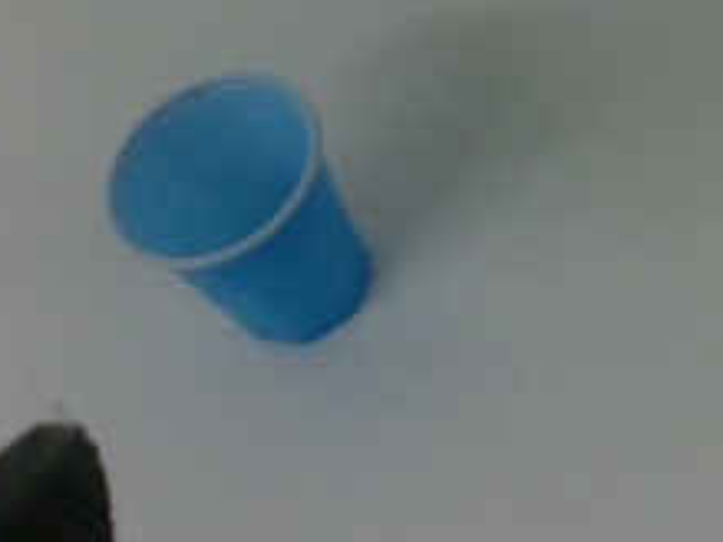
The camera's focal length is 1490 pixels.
**does the surface at column 711, row 223 sit further than 22 centimetres away from the lens
True or false?**
True

**the depth at the surface at column 41, row 140? Round it. Don't use digits.**
Sixty-one centimetres

**Looking at this photo, is the surface at column 209, row 328 farther from the camera than the surface at column 678, row 441? True or false?**
True

**Find the depth of the surface at column 420, row 282. Round it. Don't use digits.**
Fifty-one centimetres

**How far from the camera would you say the surface at column 358, row 348 is? Round it. Don't use digits.**
Fifty centimetres

